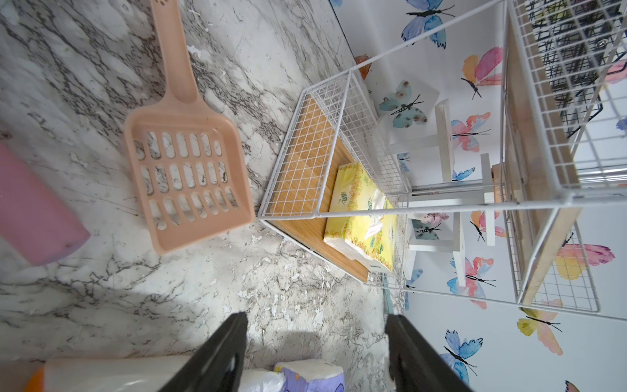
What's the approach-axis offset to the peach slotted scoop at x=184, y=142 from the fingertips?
about 0.122 meters
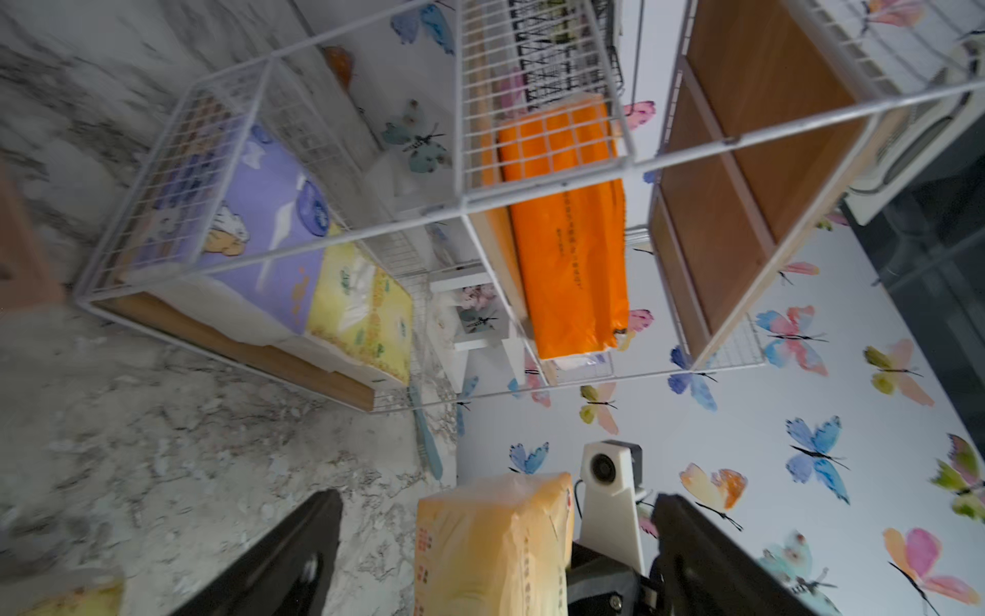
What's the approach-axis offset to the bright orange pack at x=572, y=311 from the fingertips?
about 0.202 meters
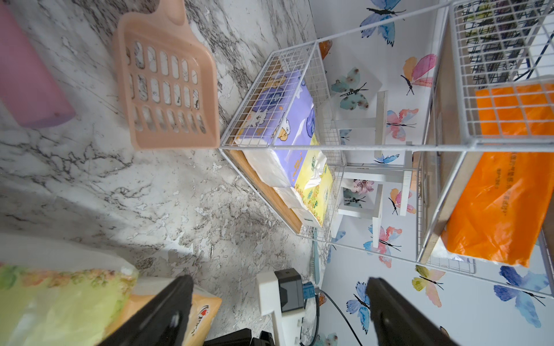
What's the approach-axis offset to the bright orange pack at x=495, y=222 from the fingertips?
about 0.083 meters
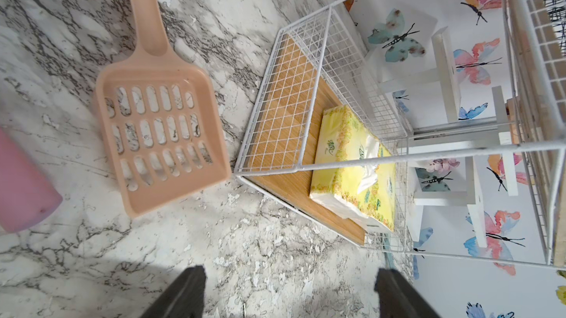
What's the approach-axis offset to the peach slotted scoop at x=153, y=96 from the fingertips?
about 0.134 meters
